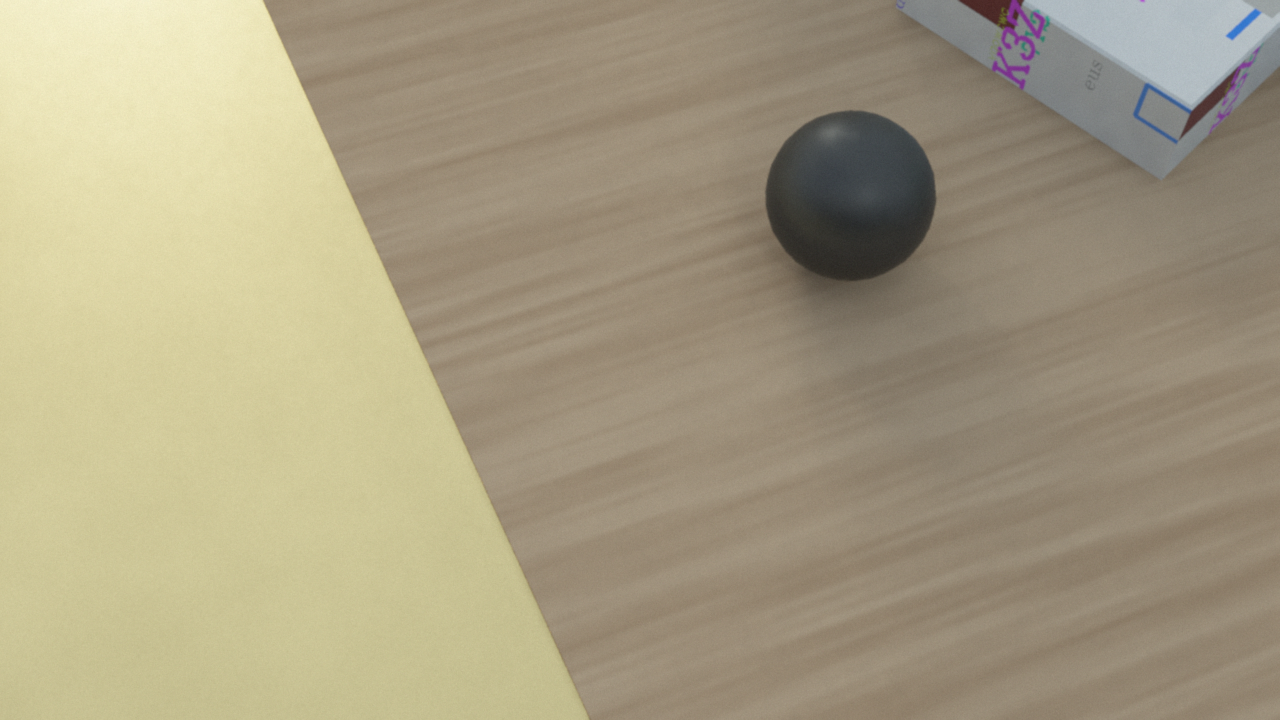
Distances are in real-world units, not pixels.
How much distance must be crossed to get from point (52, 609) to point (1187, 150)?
295 millimetres

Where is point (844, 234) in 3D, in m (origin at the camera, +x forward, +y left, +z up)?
(0.425, -0.046, 0.028)

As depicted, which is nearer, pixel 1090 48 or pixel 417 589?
pixel 417 589

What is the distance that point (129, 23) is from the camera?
0.489 meters

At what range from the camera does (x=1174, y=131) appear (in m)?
0.463

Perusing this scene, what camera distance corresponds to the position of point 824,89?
1.603 ft

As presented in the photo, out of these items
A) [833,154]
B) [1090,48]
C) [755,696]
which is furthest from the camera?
[1090,48]

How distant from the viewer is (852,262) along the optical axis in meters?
0.430

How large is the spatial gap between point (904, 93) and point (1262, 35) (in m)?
0.090

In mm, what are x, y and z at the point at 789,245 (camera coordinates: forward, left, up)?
(436, -35, 26)

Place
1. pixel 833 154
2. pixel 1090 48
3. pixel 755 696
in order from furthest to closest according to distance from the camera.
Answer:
pixel 1090 48 → pixel 833 154 → pixel 755 696

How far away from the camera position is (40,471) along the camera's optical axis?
1.345 feet

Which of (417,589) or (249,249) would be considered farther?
(249,249)

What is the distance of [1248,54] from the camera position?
0.467 meters

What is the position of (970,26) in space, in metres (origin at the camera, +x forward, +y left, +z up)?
(0.491, -0.086, 0.087)

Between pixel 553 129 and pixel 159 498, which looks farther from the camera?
pixel 553 129

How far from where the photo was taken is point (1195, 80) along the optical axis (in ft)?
1.510

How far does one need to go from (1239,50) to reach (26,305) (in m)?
0.299

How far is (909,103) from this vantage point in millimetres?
488

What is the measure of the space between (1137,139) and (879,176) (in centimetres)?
8.9

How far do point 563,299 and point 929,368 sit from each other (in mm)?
87

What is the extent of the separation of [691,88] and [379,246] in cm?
9.4

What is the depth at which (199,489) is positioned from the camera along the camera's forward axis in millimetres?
410
